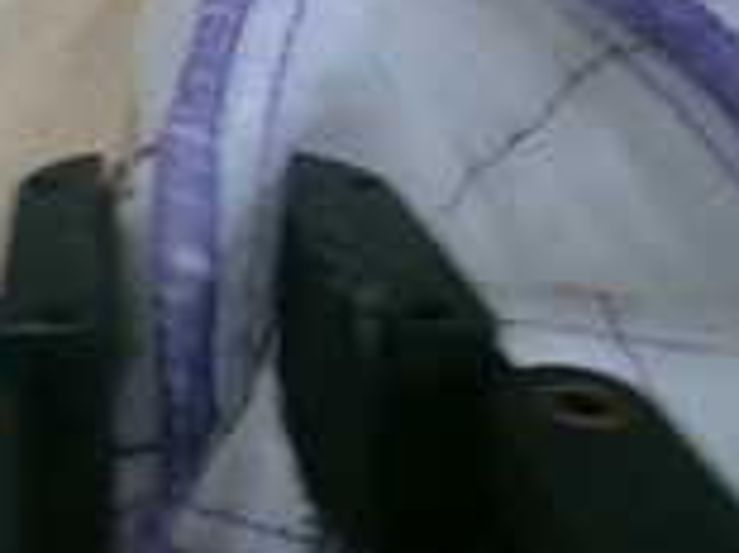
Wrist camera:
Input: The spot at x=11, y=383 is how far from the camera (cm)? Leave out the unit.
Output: 7.0
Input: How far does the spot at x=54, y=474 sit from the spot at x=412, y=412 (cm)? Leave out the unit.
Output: 2.6
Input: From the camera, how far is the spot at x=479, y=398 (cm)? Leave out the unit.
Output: 7.7
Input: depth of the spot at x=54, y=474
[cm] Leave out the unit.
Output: 7.3
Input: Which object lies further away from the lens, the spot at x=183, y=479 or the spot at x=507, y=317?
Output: spot at x=507, y=317
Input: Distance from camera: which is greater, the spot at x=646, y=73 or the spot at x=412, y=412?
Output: spot at x=646, y=73
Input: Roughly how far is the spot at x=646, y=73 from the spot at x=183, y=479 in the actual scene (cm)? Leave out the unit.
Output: 7.0
